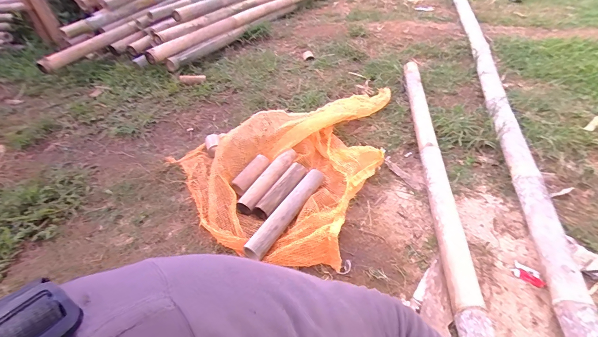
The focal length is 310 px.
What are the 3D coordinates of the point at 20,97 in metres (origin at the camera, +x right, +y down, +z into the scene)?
(-1.613, -0.411, 1.767)

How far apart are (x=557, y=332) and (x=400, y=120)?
0.90 meters

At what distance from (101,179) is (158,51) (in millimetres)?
903

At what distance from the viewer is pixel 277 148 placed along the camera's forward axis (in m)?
1.16

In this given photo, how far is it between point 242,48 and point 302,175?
1426 mm

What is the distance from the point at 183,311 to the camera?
0.14 m

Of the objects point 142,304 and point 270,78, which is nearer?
point 142,304

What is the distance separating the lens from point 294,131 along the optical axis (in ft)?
3.94

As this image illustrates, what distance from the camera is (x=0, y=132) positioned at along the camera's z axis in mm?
1469

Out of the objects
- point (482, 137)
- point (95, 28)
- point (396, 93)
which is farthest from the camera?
point (95, 28)

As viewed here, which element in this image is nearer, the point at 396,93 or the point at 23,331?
the point at 23,331

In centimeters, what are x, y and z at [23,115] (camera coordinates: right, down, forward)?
(-148.6, -28.7, 164.4)

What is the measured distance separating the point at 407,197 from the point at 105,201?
106.9 centimetres

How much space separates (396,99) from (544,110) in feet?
2.02

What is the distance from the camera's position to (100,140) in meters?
1.40

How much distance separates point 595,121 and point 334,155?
110.2 centimetres

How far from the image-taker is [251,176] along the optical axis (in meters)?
1.09

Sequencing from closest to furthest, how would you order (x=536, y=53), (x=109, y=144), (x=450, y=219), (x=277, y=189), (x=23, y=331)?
(x=23, y=331), (x=450, y=219), (x=277, y=189), (x=109, y=144), (x=536, y=53)

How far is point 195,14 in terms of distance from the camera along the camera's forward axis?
7.402ft

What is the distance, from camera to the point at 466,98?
1461 millimetres

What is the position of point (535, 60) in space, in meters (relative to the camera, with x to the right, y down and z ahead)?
(1.288, -0.585, 1.661)

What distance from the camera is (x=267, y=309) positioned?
0.17 meters
